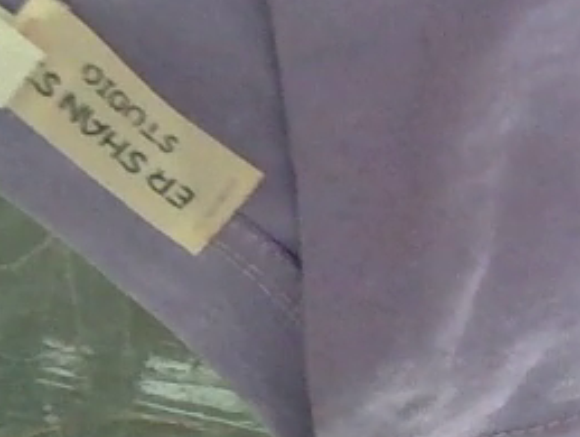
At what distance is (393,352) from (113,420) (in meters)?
0.046

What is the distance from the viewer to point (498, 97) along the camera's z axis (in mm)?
129

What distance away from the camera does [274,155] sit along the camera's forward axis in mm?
133

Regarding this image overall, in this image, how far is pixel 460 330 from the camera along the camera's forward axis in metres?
0.140

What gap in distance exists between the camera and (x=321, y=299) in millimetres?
138

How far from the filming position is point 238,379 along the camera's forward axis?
0.143m

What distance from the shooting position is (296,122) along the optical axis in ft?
0.430

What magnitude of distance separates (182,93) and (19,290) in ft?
0.129

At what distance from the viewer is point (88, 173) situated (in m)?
0.133

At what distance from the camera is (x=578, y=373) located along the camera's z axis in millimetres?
142

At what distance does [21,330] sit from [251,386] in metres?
0.036

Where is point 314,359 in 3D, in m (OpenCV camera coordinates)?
(0.004, 0.022, 0.141)

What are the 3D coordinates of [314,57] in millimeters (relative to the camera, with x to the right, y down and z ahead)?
(4, -23, 128)

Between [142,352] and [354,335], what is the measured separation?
33 mm

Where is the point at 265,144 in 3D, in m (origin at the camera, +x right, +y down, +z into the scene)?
(-0.003, -0.011, 0.132)

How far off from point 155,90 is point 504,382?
2.84 inches

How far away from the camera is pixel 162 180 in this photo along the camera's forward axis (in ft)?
0.434

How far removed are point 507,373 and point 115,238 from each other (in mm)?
66
